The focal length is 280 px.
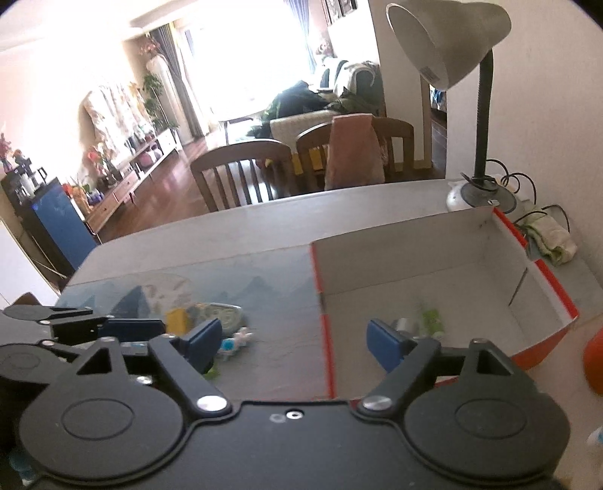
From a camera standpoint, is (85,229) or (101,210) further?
(101,210)

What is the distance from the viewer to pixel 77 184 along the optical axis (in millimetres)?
2338

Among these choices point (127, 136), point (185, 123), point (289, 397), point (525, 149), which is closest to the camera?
point (289, 397)

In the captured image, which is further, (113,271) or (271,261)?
(113,271)

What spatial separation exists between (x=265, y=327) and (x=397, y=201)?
0.38 m

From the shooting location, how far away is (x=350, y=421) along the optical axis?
51mm

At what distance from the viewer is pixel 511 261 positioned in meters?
0.30

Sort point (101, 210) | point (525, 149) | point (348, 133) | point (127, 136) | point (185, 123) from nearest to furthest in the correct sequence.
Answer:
point (525, 149) < point (348, 133) < point (101, 210) < point (127, 136) < point (185, 123)

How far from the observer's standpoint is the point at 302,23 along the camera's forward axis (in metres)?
3.30

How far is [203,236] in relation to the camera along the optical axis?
24.69 inches

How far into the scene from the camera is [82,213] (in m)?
2.18

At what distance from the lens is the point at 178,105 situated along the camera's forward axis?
3.94 meters

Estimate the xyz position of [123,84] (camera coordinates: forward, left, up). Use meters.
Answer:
(2.926, 2.474, 2.488)

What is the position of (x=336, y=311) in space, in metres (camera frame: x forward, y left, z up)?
(0.393, -0.060, -0.078)

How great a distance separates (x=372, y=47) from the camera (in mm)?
1561

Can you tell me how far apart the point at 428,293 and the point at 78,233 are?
273.2 cm

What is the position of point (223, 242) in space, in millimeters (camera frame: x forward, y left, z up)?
(588, 152, 29)

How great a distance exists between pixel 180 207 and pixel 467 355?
2.92 metres

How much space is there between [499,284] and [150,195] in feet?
12.10

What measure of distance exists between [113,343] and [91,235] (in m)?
2.87

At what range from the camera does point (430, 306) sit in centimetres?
35.9

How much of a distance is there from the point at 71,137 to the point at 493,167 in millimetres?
3660
